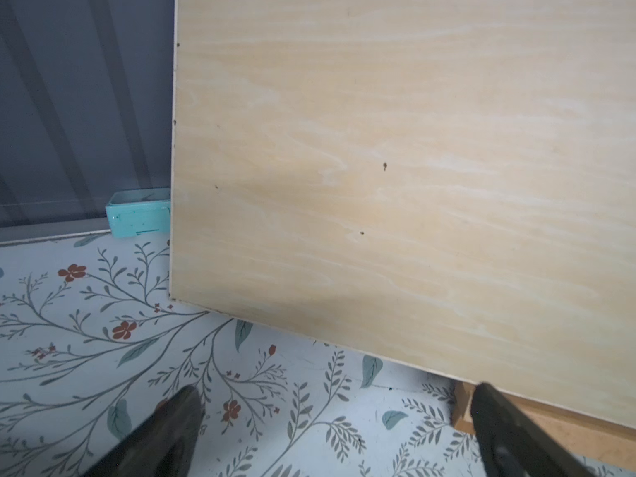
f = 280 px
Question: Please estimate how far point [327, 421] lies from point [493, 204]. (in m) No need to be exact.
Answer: 0.19 m.

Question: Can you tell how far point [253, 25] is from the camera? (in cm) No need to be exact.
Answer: 19 cm.

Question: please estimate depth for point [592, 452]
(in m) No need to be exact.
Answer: 0.17 m.

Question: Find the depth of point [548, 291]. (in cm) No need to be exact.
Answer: 18 cm.

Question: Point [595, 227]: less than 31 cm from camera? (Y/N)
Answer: Y.

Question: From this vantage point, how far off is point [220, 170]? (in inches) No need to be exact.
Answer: 8 in.

